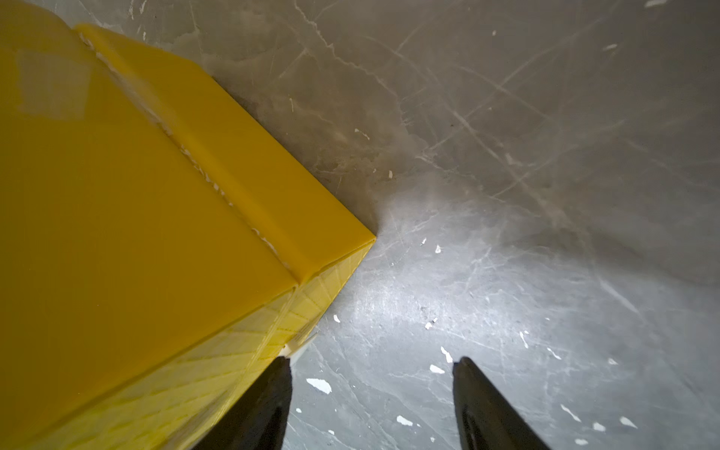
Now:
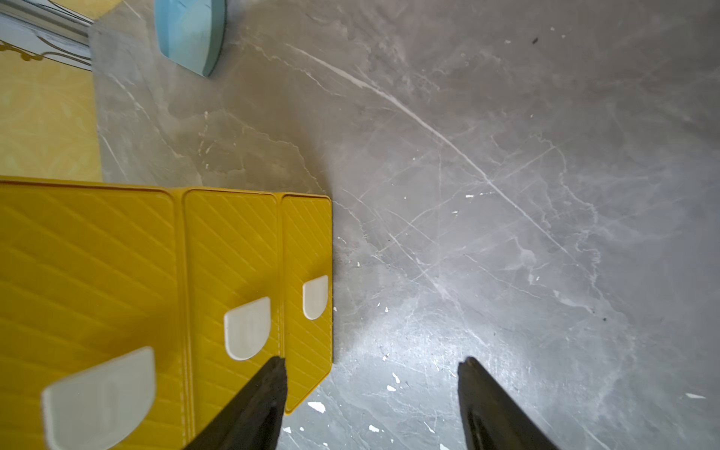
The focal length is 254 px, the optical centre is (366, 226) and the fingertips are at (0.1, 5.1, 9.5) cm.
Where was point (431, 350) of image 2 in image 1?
[517, 315]
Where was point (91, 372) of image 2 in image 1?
out of view
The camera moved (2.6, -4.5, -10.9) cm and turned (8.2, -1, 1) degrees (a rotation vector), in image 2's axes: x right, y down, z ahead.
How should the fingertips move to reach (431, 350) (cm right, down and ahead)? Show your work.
Same point in image 1: (517, 315)
Lens distortion: small
Without the rotation = (517, 315) rotated by (-8.2, 1, -1) degrees = (535, 357)
Parallax in x = 535 − 431 = 104 px
Pixels from centre = 535 − 366 = 169 px
Depth = (focal length × move right − pixels from centre × move ahead) / parallax = (254 × 2.6 − 169 × (-10.9)) / 104 = (660.4 − (-1842.1)) / 104 = 2502.5 / 104 = 24.1 cm
Right of the camera ≈ 6.1 cm
Down from the camera ≈ 11.0 cm
From the fingertips = (right, down, depth) − fingertips = (6.1, 11.0, 24.1) − (0.1, 5.1, 9.5) = (6.0, 5.9, 14.6) cm
Between the fingers? no
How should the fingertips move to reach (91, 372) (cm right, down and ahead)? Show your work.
Same point in image 1: out of view, so can't triangulate
Estimated depth ≈ 11.5 cm
Right of the camera ≈ -12.5 cm
Down from the camera ≈ 6.2 cm
From the fingertips = (right, down, depth) − fingertips = (-12.5, 6.2, 11.5) − (0.1, 5.1, 9.5) = (-12.6, 1.1, 2.0) cm
Between the fingers? no
